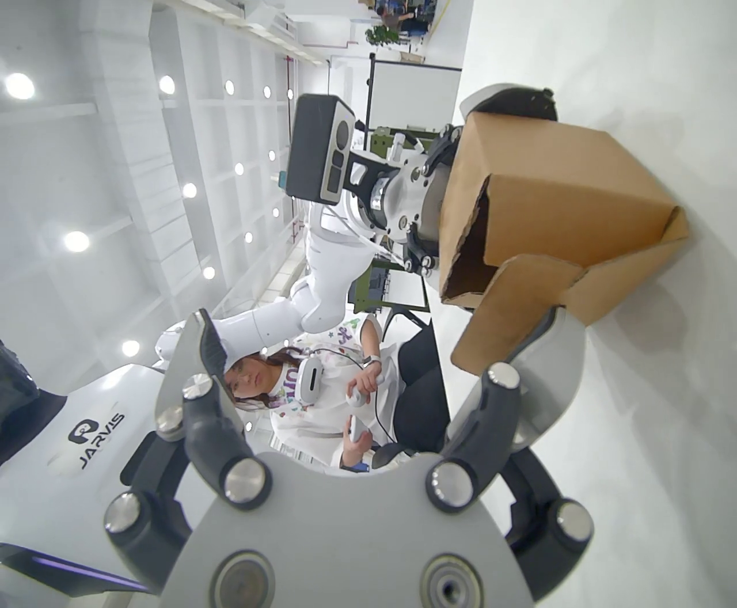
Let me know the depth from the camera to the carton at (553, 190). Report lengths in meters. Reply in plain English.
The depth is 0.10m.
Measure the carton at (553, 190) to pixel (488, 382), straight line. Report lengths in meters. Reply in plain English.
Estimated: 0.08m.
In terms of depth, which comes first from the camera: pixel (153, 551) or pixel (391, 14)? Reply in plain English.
That would be pixel (153, 551).
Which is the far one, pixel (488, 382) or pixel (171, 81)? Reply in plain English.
Pixel (171, 81) is deeper.
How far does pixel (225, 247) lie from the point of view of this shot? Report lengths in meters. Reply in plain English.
Maybe 5.40m.
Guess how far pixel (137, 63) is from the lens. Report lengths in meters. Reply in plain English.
About 3.35m from the camera.
